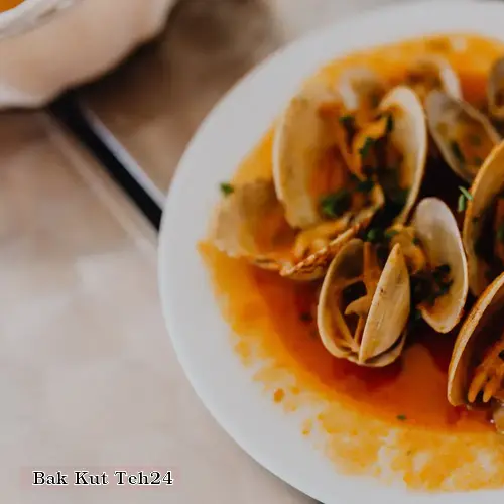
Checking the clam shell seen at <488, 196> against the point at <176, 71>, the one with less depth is the clam shell seen at <488, 196>.
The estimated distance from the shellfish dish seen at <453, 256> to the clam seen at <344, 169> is 6.2 cm.
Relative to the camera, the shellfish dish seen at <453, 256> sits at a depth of 36.2 cm.
